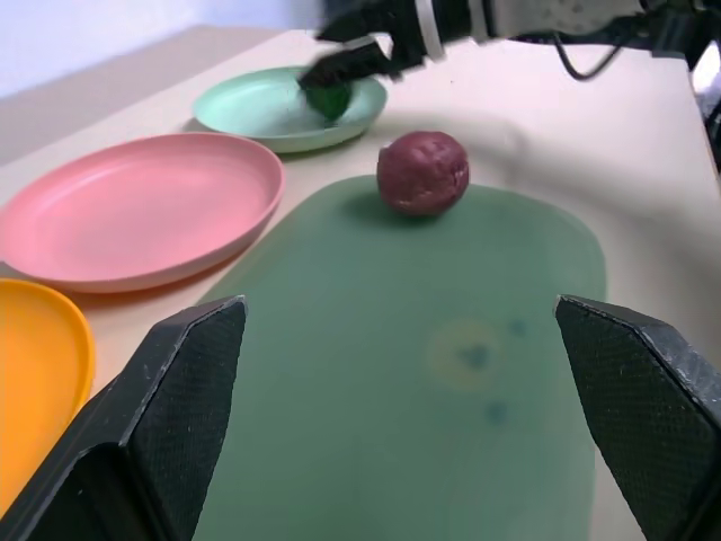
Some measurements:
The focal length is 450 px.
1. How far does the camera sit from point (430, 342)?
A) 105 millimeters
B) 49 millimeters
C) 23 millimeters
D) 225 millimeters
D)
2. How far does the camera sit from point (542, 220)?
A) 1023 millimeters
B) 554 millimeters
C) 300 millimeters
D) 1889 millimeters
C)
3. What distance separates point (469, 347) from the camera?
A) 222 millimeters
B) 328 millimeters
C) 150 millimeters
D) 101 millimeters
A)
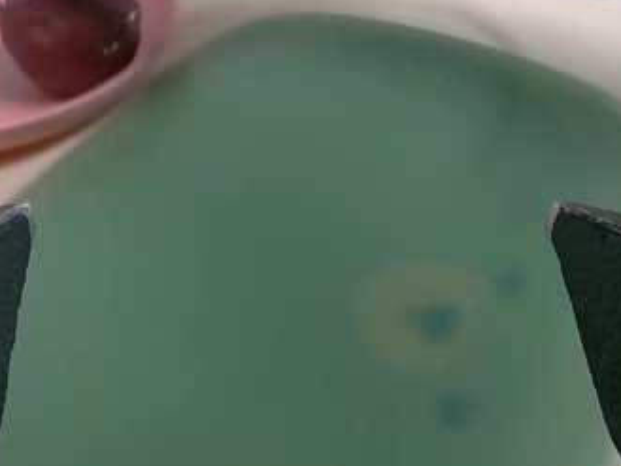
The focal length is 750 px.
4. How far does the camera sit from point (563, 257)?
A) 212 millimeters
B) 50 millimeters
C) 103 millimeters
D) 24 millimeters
C)
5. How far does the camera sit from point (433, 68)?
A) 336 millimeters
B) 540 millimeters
A)
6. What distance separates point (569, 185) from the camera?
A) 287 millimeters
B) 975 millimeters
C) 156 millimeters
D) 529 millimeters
A)
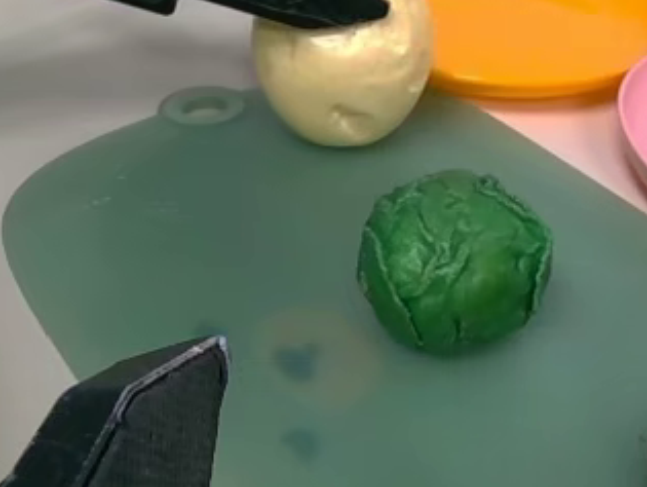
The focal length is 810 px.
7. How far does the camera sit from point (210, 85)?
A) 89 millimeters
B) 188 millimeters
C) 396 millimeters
C)
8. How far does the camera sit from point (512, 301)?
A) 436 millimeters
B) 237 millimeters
B)
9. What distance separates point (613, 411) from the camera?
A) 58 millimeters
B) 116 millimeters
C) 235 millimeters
C)
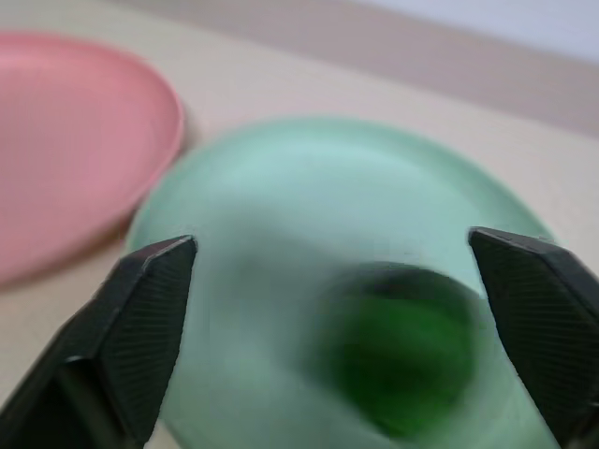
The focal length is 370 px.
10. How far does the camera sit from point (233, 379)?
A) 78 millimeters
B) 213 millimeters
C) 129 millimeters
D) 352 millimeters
C)
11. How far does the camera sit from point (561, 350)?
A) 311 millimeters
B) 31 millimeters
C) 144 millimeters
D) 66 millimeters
D)
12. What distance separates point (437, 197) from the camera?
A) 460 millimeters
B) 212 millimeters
B)
